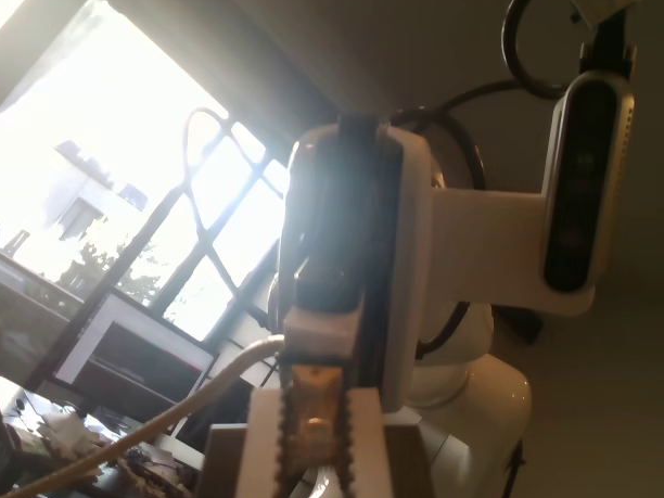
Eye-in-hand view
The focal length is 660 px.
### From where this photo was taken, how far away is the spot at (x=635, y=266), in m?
Close to 2.891 metres.

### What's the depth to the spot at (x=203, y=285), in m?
3.440 metres or so.

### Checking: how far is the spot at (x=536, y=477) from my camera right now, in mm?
It's about 2788 millimetres away.

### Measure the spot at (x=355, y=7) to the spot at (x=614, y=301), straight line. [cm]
It comes to 185.3 centimetres.

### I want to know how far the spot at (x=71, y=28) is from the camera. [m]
About 2.918 metres from the camera.

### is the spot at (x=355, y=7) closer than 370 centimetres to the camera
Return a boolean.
true

